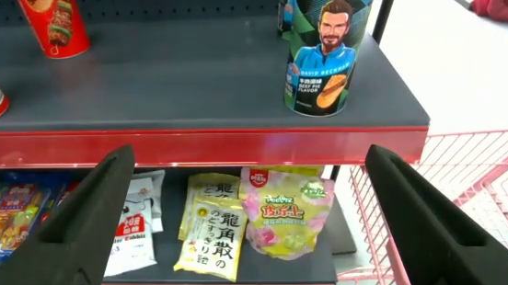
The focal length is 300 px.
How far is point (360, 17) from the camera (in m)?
0.24
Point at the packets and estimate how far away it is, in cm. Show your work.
Location: (218, 225)
Endpoints: (205, 273), (218, 199)
Apparent size = sqrt((218 - 205)^2 + (273 - 199)^2) = 75 px
Real size: about 18.0 cm
Depth = focal length * real size / apparent size = 300 * 18.0 / 75 = 72.0 cm
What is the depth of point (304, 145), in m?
0.31
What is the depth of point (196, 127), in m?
0.31
